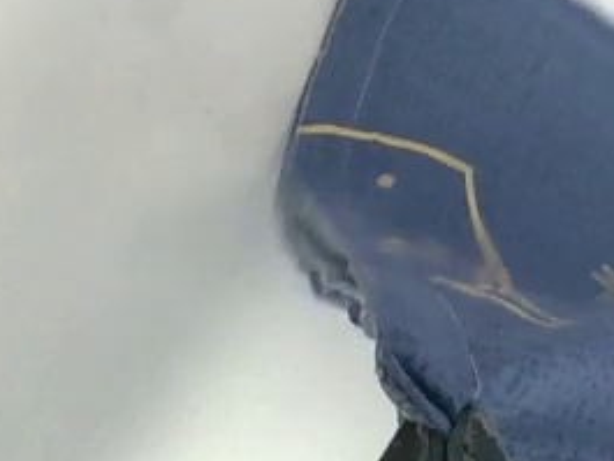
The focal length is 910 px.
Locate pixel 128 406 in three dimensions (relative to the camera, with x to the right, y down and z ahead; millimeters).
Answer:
(-64, 64, 334)

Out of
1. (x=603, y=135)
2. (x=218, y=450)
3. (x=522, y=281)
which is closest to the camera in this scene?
(x=218, y=450)

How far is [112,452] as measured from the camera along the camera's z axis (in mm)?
331

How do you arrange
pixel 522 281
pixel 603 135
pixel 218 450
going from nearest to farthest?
pixel 218 450
pixel 522 281
pixel 603 135

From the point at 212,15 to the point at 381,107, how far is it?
7.4 cm

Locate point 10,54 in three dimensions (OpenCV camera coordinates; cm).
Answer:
(-9.9, -5.9, 33.0)

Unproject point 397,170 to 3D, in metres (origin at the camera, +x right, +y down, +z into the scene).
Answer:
(0.037, -0.024, 0.371)

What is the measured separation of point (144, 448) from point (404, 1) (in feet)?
0.672

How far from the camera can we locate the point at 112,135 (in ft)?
1.109

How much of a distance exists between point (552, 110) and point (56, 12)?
206 millimetres

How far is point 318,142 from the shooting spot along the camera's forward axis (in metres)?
0.362

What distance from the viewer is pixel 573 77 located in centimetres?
40.6

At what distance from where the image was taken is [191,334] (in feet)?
1.126

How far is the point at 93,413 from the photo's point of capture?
330 mm

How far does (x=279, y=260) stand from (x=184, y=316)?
4.2cm

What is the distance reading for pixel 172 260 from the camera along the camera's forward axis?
0.342 meters

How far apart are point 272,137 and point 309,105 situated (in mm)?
20

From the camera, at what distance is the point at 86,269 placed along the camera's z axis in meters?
0.332

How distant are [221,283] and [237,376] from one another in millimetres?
36

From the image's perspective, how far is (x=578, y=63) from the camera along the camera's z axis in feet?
1.340

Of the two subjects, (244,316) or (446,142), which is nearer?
(244,316)
